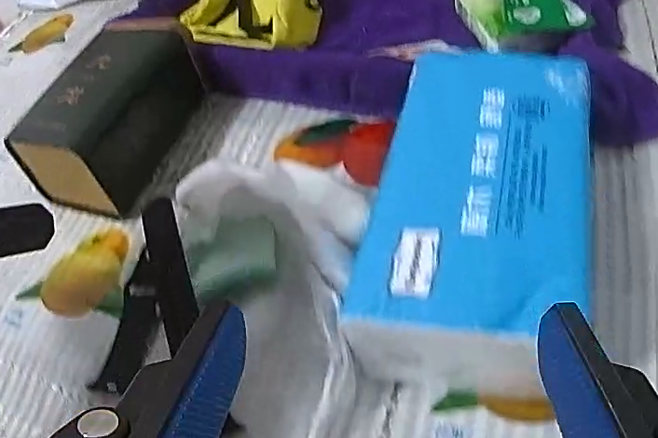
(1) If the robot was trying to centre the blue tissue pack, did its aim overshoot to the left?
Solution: Yes.
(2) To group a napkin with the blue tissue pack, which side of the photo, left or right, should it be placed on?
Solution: Right.
